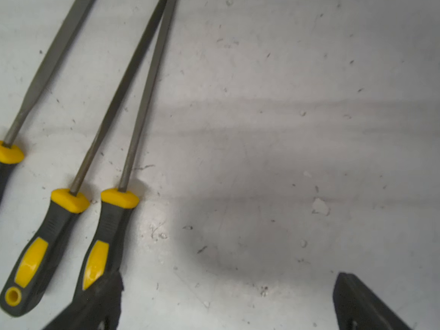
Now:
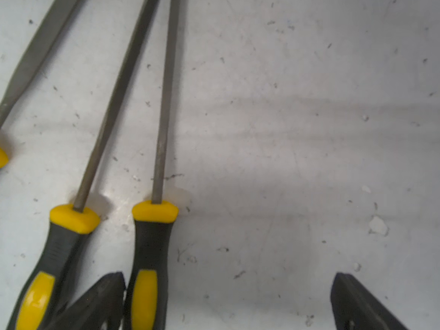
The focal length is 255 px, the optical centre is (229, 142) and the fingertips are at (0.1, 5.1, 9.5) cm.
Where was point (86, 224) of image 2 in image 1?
[77, 206]
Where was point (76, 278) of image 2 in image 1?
[65, 248]
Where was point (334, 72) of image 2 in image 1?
[274, 76]
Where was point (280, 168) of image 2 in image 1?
[232, 158]
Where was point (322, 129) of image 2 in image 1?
[266, 124]
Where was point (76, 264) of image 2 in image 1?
[66, 236]
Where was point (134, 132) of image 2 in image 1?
[118, 132]
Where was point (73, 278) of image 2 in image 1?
[63, 247]
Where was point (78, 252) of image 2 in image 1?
[69, 227]
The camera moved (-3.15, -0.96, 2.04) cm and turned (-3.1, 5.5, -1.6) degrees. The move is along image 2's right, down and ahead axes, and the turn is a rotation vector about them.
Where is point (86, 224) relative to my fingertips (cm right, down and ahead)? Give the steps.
Same point in image 1: (77, 206)
Lens distortion: small
With the camera's turn undone = (77, 206) rotated by (3.1, -5.5, 1.6) degrees = (42, 190)
Disparity in x = 42 − 86 = -44 px
Pixels from centre = 42 − 229 = -187 px
Depth = (focal length × move right − pixels from centre × move ahead) ÷ disparity = (255 × (-3.15) − (-187) × 2.04) ÷ (-44) = (-803.25 − (-381.48)) ÷ (-44) = -421.77 ÷ (-44) = 9.6 cm
Right of the camera ≈ -5.4 cm
Down from the camera ≈ 2.9 cm
Offset = (right, down, depth) − fingertips = (-5.4, 2.9, 9.6) − (0.1, 5.1, 9.5) = (-5.5, -2.2, 0.1) cm
Between the fingers? no
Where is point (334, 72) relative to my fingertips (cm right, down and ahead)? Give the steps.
Same point in image 1: (274, 76)
Lens distortion: small
With the camera's turn undone = (274, 76) rotated by (3.1, -5.5, 1.6) degrees = (252, 63)
Disparity in x = 252 − 334 = -82 px
Pixels from centre = 252 − 229 = 23 px
Depth = (focal length × move right − pixels from centre × move ahead) ÷ disparity = (255 × (-3.15) − 23 × 2.04) ÷ (-82) = (-803.25 − 46.92) ÷ (-82) = -850.17 ÷ (-82) = 10.4 cm
Right of the camera ≈ 4.3 cm
Down from the camera ≈ -2.7 cm
Offset = (right, down, depth) − fingertips = (4.3, -2.7, 10.4) − (0.1, 5.1, 9.5) = (4.2, -7.8, 0.9) cm
Between the fingers? no
